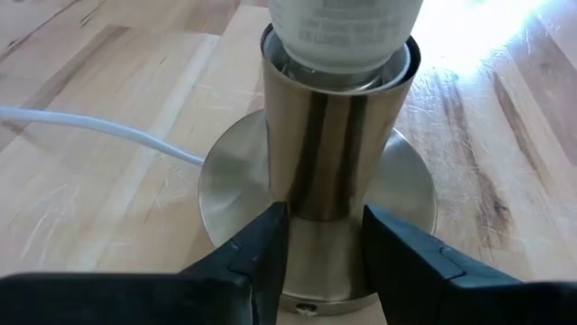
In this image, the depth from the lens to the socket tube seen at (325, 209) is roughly 10 cm.
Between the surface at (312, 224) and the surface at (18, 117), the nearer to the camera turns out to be the surface at (312, 224).
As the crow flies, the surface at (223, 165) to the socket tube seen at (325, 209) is 4 cm.
